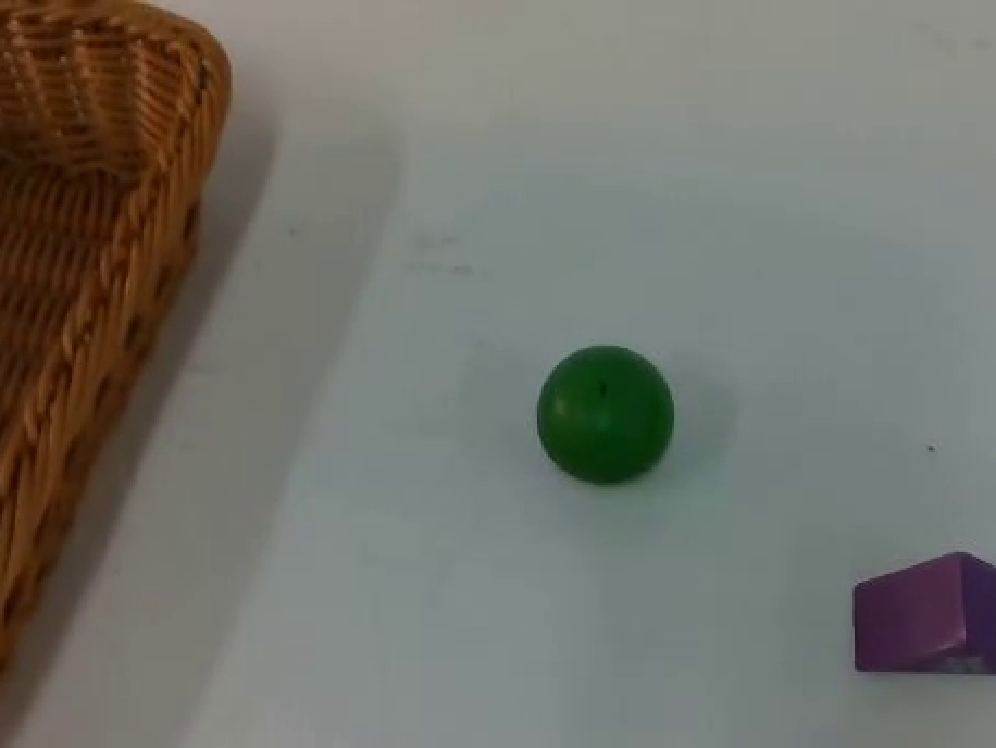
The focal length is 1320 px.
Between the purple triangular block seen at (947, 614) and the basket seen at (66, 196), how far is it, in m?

0.35

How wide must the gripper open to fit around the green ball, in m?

0.04

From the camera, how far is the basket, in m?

0.48

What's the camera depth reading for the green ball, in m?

0.41

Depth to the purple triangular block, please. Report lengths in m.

0.39

